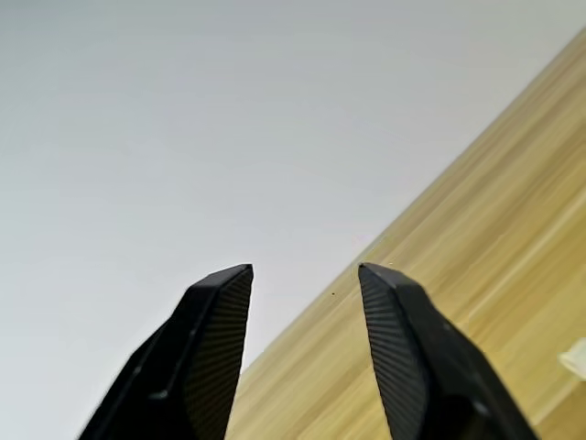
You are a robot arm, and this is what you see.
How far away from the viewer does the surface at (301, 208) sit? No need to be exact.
21in, roughly.
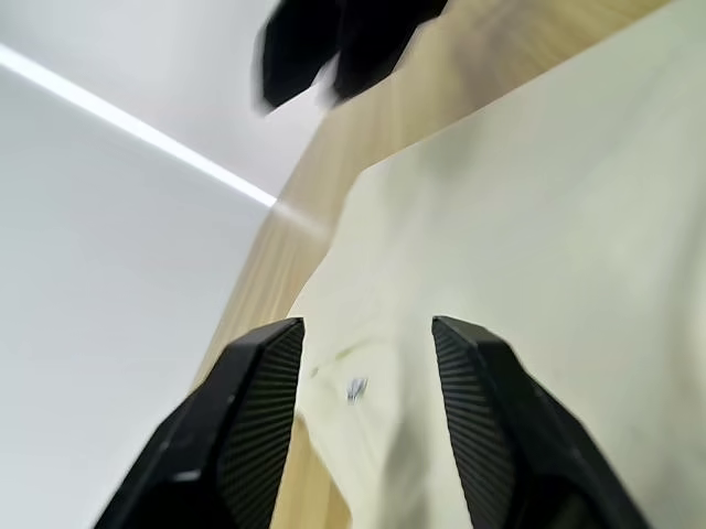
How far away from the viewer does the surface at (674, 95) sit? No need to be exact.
6in, roughly.
